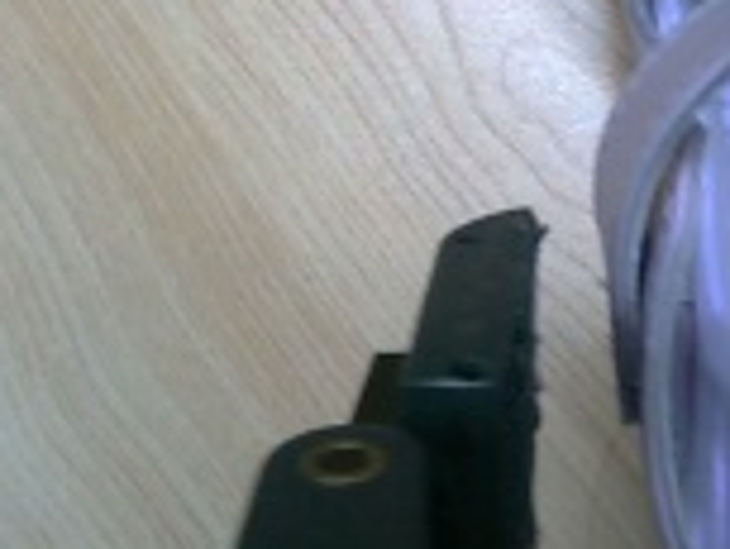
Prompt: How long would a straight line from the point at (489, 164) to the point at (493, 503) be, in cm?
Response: 8.5 centimetres

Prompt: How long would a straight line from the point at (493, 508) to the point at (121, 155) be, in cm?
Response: 10.7 centimetres

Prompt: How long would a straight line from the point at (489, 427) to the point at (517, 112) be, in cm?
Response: 8.8 centimetres

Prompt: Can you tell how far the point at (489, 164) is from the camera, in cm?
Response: 15.4 centimetres

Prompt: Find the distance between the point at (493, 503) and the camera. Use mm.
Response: 76 millimetres

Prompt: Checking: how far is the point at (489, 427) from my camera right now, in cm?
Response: 7.5 centimetres

